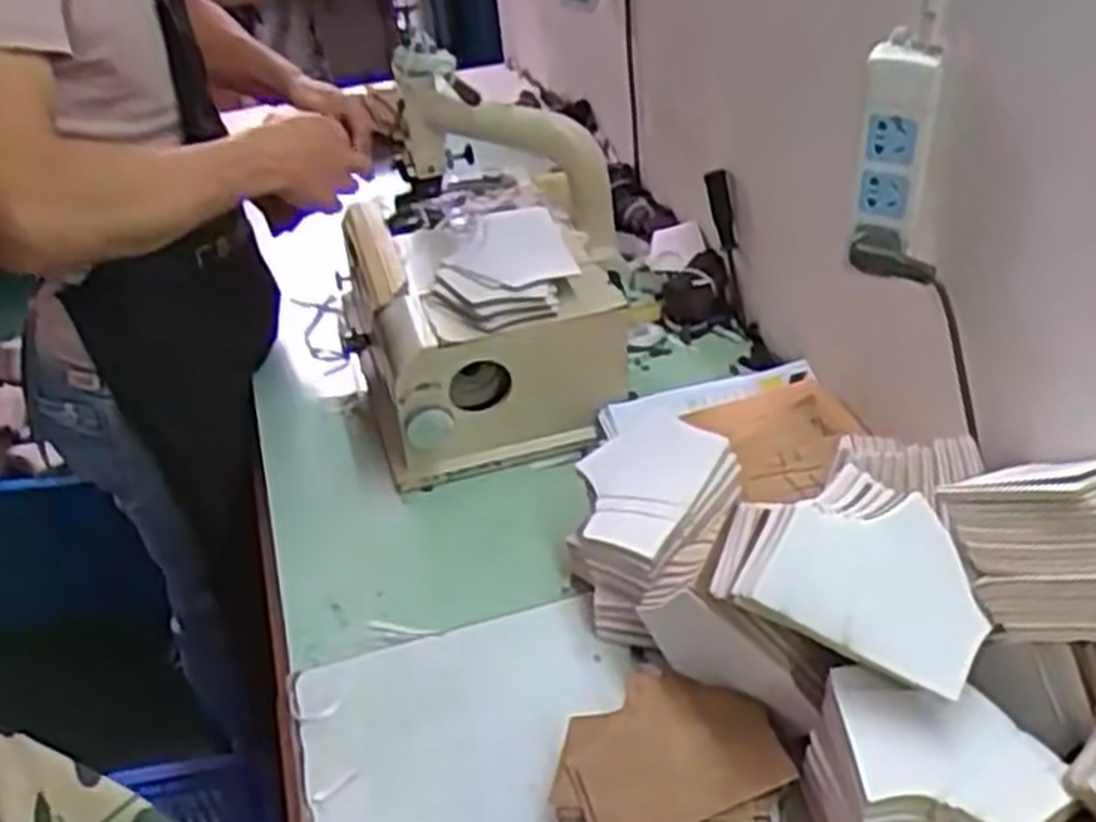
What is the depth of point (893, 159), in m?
0.720
